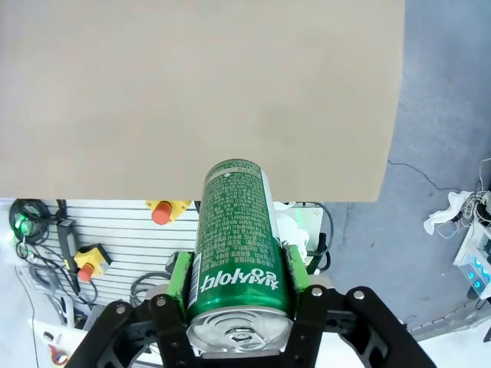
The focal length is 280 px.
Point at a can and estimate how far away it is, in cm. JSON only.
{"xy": [239, 304], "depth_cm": 10.6}
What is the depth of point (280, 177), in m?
0.45
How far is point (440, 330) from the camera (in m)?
2.24
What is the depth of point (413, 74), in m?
1.16
